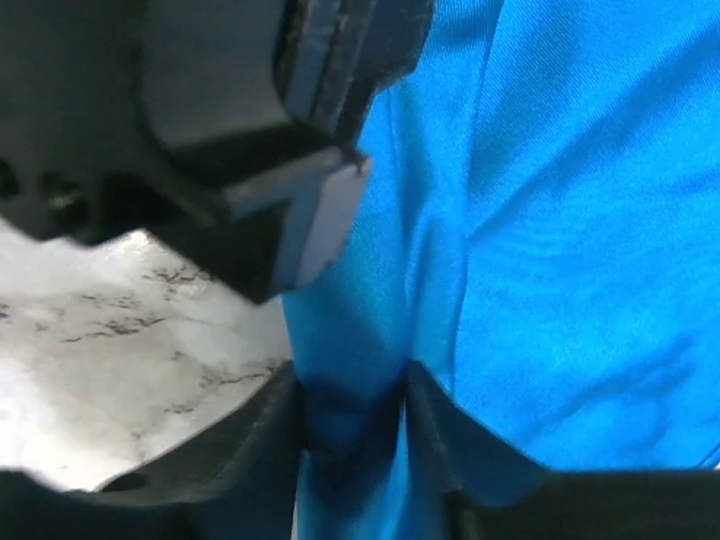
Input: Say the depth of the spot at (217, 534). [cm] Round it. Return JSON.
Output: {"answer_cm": 6}
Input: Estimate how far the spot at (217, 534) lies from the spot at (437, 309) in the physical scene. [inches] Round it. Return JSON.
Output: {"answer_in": 4}
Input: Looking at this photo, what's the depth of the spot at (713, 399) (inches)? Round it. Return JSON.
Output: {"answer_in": 7}
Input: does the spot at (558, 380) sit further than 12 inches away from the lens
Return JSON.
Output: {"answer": false}
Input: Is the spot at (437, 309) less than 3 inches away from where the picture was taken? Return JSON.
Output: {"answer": false}
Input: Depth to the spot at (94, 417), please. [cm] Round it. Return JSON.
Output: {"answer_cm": 15}
